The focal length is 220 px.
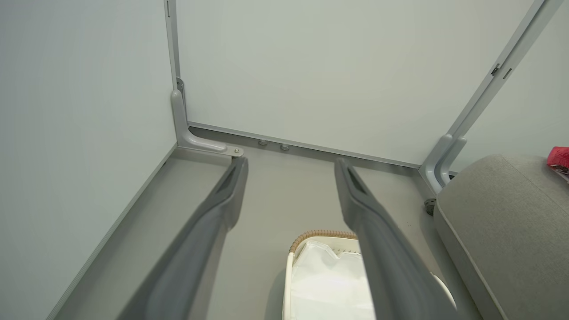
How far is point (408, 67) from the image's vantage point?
0.640 meters

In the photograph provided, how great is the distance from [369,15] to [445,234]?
64.4 centimetres

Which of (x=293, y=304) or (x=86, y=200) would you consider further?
(x=293, y=304)

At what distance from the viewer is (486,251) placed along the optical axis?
470mm

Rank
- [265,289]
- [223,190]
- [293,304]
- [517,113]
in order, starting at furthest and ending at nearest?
[517,113]
[265,289]
[293,304]
[223,190]

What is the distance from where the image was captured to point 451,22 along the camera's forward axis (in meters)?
0.565

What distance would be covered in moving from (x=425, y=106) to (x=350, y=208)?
79.1 centimetres

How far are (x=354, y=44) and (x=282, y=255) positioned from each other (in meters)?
0.605

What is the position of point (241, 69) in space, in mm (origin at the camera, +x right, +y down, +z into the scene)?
(-133, -255, 658)

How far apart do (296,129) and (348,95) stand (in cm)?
20.9

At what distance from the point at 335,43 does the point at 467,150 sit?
66.9 cm

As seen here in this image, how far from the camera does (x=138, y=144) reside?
18.47 inches

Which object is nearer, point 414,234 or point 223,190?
point 223,190

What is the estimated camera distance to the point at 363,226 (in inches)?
2.86

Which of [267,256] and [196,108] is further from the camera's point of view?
[196,108]

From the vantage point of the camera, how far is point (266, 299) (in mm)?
458

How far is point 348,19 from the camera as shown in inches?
22.53

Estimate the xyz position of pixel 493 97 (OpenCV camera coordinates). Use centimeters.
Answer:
(68.8, -18.5, 68.5)

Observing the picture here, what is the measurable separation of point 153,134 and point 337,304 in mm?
564

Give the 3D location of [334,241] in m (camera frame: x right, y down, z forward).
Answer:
(0.106, 0.188, 0.457)

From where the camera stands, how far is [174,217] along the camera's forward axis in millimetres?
567

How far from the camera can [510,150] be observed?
31.49 inches

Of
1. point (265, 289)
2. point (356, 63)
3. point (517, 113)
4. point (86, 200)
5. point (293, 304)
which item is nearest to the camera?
point (86, 200)
